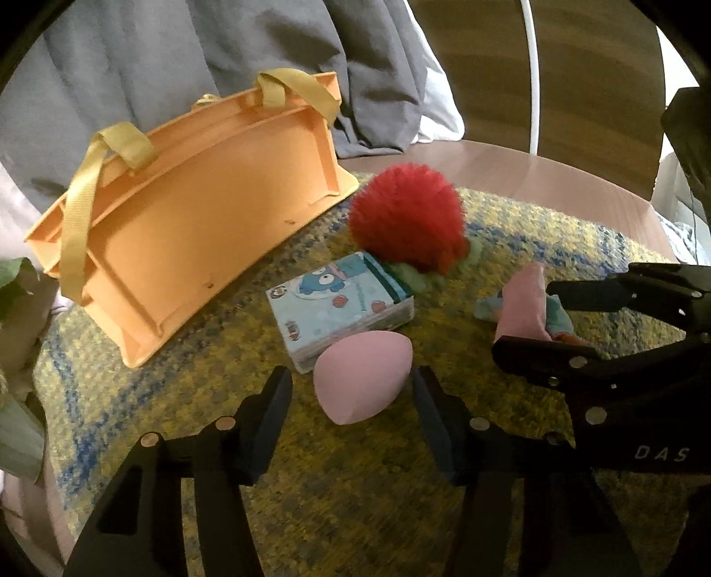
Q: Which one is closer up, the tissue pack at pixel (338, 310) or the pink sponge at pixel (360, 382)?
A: the pink sponge
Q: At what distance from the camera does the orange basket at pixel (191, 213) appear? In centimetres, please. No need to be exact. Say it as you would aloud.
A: sixteen centimetres
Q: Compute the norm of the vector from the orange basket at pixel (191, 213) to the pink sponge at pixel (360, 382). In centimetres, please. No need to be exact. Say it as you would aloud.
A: sixteen centimetres
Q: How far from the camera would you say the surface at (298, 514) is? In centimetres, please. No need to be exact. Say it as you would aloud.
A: nine centimetres
